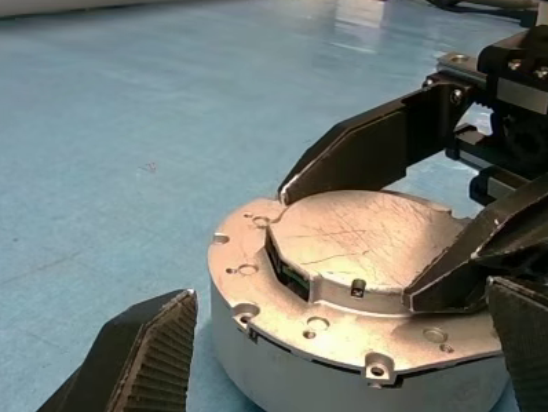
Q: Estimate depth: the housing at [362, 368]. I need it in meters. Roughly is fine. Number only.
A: 0.12
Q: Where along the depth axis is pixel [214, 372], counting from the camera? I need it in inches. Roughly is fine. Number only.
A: 6
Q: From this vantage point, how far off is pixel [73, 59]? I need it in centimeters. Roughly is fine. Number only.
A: 47
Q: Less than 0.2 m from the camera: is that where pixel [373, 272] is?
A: yes
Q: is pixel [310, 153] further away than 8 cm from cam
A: yes
